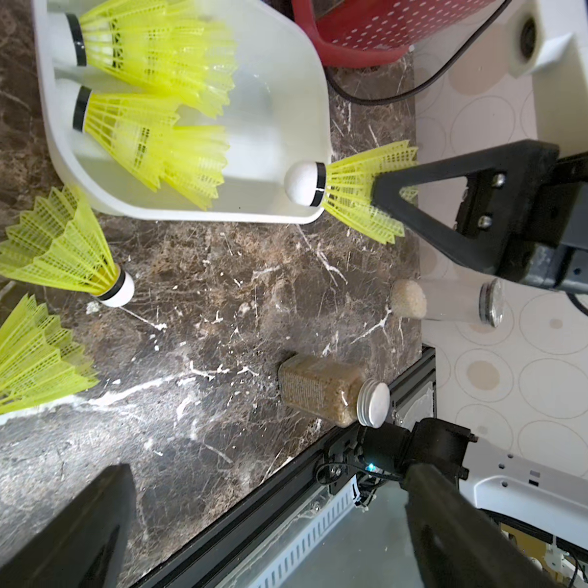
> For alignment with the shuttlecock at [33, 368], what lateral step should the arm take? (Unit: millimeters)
left: 127 millimeters
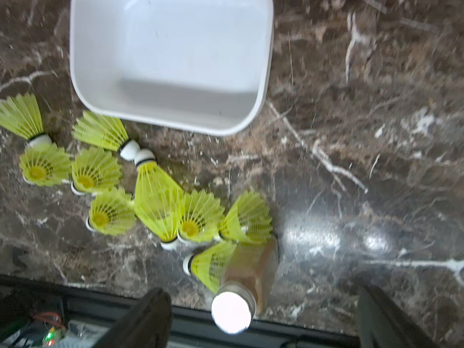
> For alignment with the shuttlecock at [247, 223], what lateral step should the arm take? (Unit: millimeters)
left: 23 millimeters
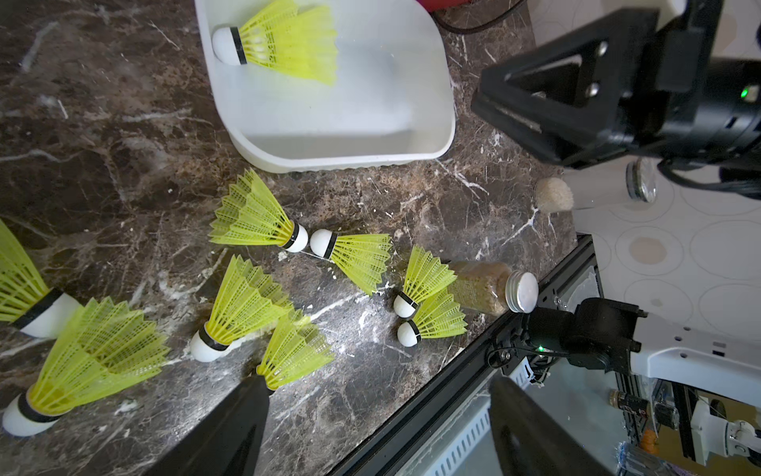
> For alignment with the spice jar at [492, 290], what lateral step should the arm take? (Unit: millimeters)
right: 132 millimeters
